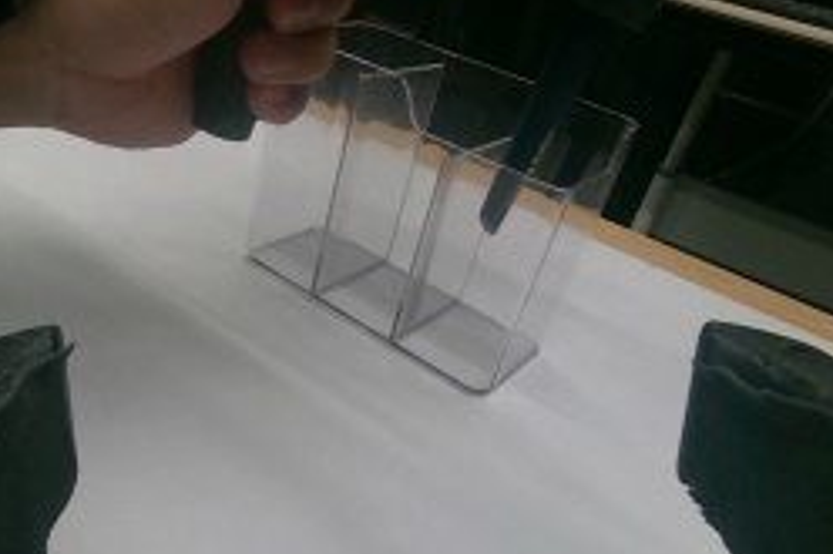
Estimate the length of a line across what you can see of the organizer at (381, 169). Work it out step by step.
True size ≈ 11.6 cm
Opposite edges: (363, 328), (481, 64)
Size in the image = √((481 - 363)² + (328 - 64)²) = 289 px
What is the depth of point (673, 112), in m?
1.510
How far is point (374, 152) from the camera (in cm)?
26.4
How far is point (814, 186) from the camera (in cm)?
145.4
